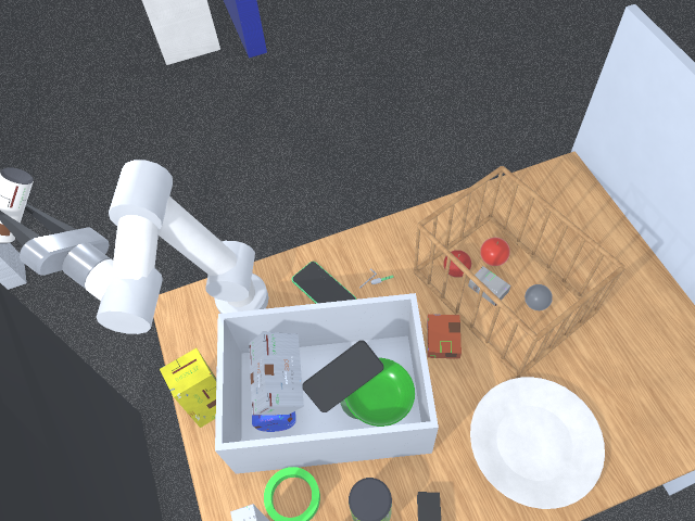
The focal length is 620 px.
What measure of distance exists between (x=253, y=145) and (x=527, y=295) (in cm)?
145.4

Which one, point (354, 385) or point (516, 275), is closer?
point (354, 385)

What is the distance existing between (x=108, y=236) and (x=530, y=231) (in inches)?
60.09

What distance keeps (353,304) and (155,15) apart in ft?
6.183

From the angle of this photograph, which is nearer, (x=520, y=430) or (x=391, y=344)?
(x=520, y=430)

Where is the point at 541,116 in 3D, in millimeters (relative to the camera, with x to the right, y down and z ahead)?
(765, -568, 2443)

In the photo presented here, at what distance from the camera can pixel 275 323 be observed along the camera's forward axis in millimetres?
1216

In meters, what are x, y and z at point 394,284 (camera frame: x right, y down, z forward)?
(0.106, 0.055, 1.390)

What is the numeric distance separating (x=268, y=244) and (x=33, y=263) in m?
1.204

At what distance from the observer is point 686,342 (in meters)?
1.283

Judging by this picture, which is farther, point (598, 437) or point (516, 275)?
point (516, 275)

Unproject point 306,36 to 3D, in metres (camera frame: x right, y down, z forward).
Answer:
(-0.182, -1.003, 2.769)

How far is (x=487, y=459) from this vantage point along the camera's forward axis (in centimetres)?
116.5

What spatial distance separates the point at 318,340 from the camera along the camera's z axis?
129.8 centimetres

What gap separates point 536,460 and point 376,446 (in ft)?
1.032

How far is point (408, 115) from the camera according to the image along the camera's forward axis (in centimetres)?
248.3

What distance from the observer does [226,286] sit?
123.3cm

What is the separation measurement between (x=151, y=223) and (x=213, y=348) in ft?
1.250

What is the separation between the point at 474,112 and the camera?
247.4cm

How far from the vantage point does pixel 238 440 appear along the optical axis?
1.192 m

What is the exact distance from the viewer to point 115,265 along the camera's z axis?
1037mm
